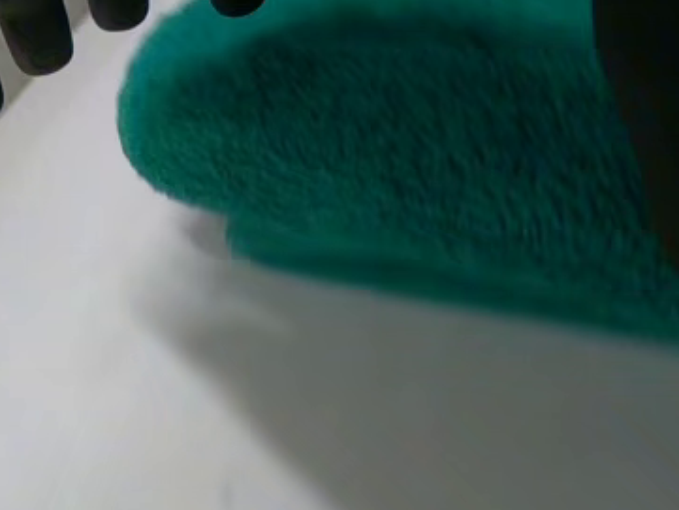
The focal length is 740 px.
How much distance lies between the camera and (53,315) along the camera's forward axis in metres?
0.29

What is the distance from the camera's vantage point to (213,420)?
19.8 cm

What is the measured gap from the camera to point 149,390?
222mm

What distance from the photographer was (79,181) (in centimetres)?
36.2

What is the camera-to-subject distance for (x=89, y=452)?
220mm

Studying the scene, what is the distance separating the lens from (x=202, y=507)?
0.593 feet

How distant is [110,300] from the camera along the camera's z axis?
0.27 m

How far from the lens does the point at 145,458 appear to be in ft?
0.67

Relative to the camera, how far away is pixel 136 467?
8.05 inches
